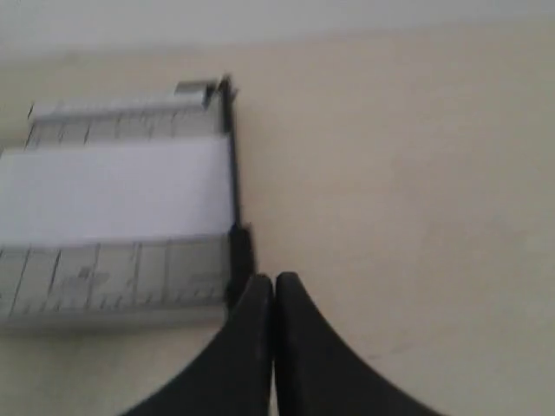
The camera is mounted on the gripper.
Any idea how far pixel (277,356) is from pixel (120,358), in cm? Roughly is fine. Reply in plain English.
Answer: Taking depth into account, pixel (277,356) and pixel (120,358) are 24 centimeters apart.
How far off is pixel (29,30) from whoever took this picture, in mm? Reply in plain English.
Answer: Measured from the camera, pixel (29,30) is 511 millimeters away.
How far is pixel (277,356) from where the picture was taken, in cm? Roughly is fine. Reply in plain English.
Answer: The distance from the camera to pixel (277,356) is 10 centimeters.
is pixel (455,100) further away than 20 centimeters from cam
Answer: yes
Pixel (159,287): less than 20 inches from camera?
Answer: yes
